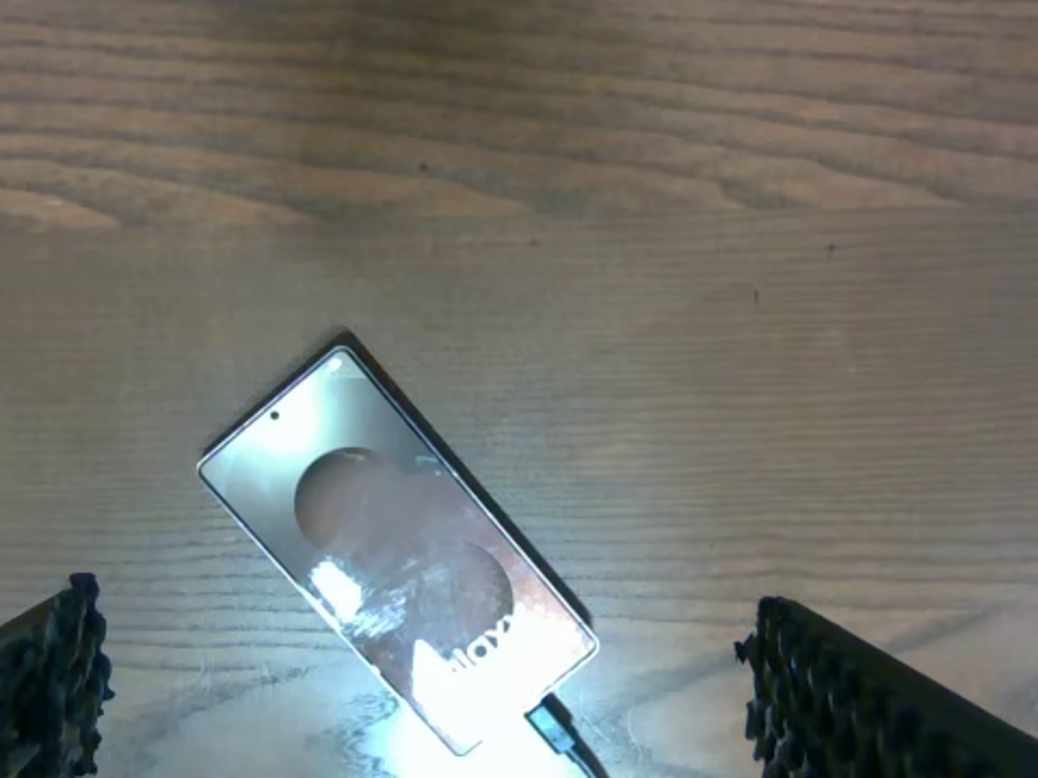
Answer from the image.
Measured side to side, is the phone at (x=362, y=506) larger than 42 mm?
Yes.
